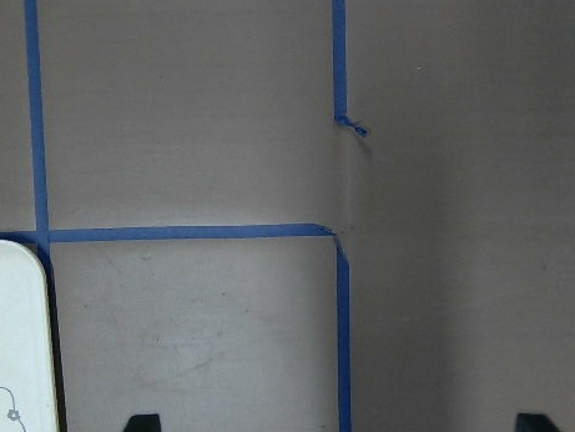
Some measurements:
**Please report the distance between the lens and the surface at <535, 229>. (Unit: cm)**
Approx. 45.7 centimetres.

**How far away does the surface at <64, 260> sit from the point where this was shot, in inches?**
Approx. 18.5 inches.

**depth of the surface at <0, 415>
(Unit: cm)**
Approx. 48.1 centimetres.

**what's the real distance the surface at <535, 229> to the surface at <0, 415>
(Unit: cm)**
Approx. 46.1 centimetres.

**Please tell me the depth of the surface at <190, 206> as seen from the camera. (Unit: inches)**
Approx. 18.3 inches.

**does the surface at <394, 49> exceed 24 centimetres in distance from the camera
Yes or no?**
Yes.

